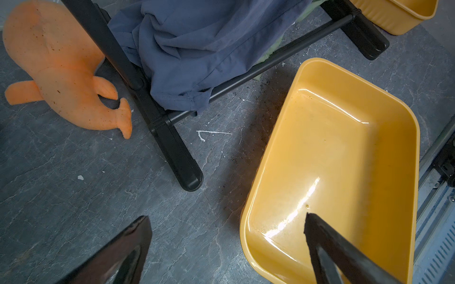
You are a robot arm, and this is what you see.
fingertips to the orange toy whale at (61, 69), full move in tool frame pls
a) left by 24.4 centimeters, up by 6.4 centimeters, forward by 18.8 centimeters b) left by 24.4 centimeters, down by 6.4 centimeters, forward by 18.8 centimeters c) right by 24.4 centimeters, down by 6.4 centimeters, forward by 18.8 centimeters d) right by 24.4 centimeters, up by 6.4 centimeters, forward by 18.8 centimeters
a
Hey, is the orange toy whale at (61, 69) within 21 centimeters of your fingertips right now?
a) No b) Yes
a
